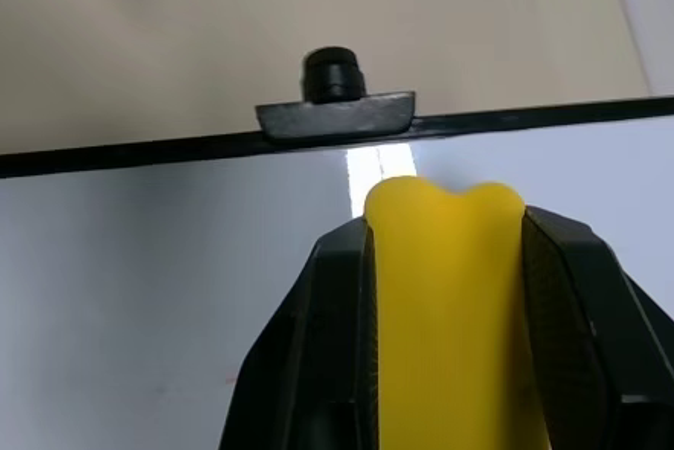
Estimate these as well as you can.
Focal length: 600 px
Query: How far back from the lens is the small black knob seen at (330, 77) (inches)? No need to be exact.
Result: approximately 4 inches
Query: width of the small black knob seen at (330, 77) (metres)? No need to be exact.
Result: approximately 0.01 metres
